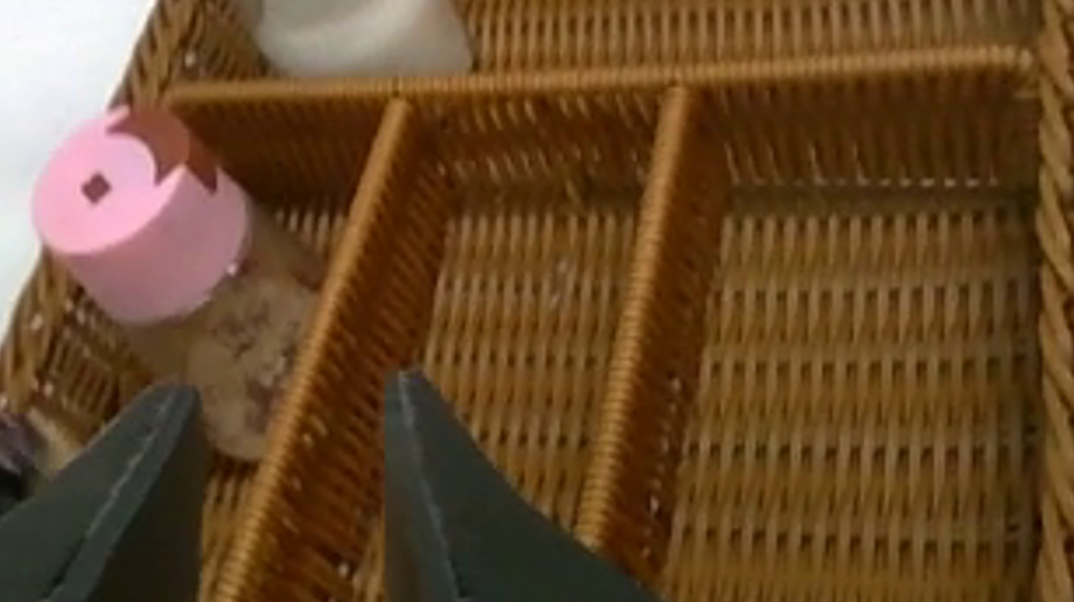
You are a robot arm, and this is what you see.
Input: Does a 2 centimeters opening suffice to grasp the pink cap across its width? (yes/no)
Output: no
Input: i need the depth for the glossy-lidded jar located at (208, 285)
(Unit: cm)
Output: 35.6 centimeters
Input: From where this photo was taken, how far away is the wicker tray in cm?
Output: 38.6 centimeters
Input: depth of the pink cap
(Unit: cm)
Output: 34.0 centimeters
